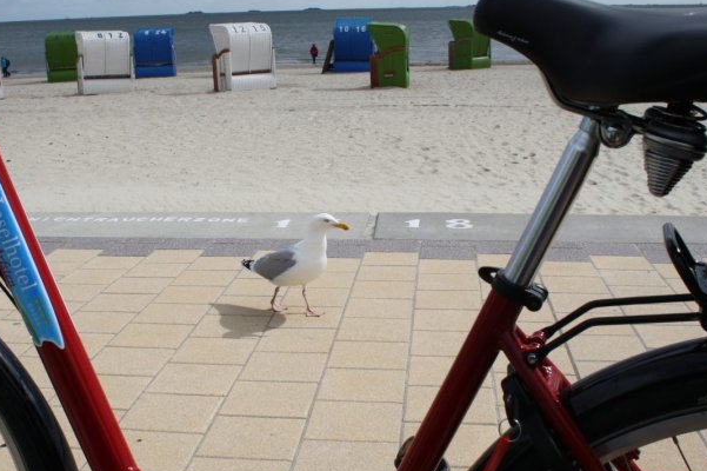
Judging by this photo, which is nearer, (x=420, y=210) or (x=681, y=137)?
(x=681, y=137)

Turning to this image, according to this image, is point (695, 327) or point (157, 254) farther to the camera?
point (157, 254)

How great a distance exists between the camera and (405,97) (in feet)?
58.1

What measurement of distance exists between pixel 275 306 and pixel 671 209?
478 centimetres

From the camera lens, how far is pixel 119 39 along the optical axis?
20.5m

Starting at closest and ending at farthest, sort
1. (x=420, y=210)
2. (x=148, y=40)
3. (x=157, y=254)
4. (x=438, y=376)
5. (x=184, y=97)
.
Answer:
1. (x=438, y=376)
2. (x=157, y=254)
3. (x=420, y=210)
4. (x=184, y=97)
5. (x=148, y=40)

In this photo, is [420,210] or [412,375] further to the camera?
[420,210]

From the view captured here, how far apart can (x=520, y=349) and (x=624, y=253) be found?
414 centimetres

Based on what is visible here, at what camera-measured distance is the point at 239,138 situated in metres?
12.2

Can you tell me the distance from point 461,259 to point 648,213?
10.9 ft

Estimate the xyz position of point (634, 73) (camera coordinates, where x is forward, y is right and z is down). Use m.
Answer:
(1.32, 0.40, -0.23)

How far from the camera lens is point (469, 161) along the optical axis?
1031cm

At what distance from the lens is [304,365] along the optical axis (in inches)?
157

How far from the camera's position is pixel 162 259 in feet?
18.3

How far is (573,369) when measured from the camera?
150 inches

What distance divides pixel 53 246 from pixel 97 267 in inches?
26.0

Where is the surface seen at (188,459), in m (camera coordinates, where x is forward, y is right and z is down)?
(3.14, -0.58, 0.79)

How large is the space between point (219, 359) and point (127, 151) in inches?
306

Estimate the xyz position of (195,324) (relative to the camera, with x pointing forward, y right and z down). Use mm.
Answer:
(4461, -782, 441)

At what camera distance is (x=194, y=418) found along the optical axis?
3.46m

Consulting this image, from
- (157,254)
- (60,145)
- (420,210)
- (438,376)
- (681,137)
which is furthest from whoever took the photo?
(60,145)

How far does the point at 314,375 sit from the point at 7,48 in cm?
6604

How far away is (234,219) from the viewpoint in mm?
6406
